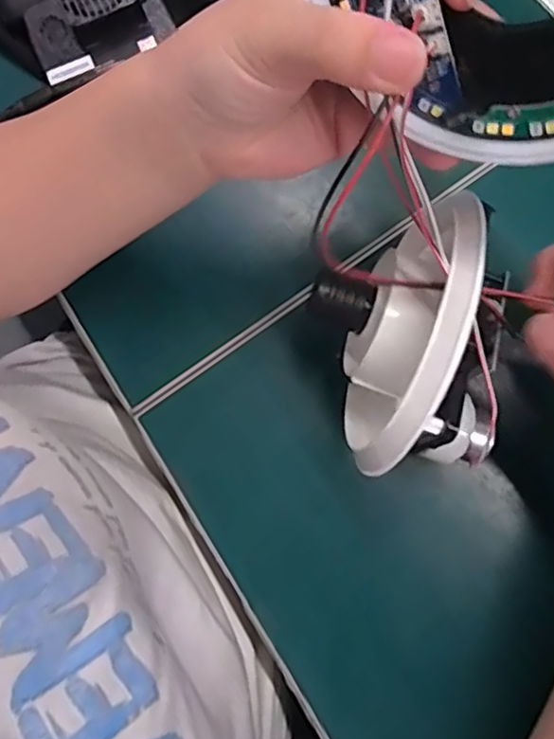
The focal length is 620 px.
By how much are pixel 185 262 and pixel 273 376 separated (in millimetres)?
81

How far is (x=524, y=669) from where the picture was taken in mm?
311

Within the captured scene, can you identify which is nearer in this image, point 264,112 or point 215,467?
point 264,112

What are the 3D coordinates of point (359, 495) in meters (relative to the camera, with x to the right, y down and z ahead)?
(0.044, 0.060, 0.342)

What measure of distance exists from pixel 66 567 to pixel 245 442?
0.398 feet

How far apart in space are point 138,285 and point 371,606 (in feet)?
0.667

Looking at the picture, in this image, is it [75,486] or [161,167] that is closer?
[161,167]

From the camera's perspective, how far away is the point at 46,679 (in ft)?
0.776

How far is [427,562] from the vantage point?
1.087ft

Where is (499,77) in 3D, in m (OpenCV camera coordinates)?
(0.070, -0.092, 0.177)

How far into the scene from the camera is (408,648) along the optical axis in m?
0.328

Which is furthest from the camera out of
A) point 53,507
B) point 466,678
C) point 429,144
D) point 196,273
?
point 196,273

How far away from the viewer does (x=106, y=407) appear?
415mm

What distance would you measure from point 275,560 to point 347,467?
0.057 metres

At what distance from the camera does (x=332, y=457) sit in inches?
13.65

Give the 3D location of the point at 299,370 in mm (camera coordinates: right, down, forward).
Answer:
(13, -3, 350)

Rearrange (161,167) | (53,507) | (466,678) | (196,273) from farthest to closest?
(196,273)
(466,678)
(53,507)
(161,167)

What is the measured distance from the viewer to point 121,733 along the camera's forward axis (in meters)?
0.243

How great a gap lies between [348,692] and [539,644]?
92 mm

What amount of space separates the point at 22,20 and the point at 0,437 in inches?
10.11

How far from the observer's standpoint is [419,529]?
335 millimetres

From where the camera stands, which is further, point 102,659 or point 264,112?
point 102,659

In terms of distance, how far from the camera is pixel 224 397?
351 mm
